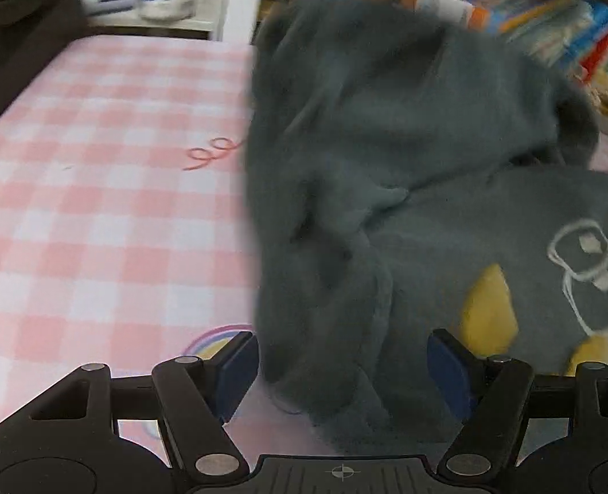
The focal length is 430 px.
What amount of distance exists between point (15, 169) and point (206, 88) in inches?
7.98

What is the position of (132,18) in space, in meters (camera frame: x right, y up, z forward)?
(-0.249, 0.315, 0.504)

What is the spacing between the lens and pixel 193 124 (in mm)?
342

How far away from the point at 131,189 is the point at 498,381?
257 mm

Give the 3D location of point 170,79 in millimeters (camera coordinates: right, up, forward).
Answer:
(-138, 167, 394)

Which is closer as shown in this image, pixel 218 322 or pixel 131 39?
pixel 218 322

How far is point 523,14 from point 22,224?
721mm

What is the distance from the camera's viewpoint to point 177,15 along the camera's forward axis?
510 mm

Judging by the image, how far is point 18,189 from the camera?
0.248 m

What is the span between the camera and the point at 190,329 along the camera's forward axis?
8.31 inches

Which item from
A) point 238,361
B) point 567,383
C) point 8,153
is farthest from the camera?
point 8,153

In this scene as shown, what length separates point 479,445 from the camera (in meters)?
0.062

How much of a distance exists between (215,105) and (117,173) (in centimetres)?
13.0

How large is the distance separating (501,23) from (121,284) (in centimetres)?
65.2

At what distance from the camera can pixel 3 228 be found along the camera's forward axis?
0.732ft

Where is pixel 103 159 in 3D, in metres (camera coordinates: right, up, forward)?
(-0.149, 0.063, 0.287)

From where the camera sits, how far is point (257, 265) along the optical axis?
0.822ft

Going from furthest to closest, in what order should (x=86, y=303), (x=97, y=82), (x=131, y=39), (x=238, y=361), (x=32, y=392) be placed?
(x=131, y=39), (x=97, y=82), (x=86, y=303), (x=32, y=392), (x=238, y=361)

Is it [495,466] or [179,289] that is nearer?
[495,466]

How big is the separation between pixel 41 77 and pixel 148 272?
0.291 m

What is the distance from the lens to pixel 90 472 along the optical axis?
0.055 metres

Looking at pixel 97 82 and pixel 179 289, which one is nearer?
pixel 179 289

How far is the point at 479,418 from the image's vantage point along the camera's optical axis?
70 millimetres
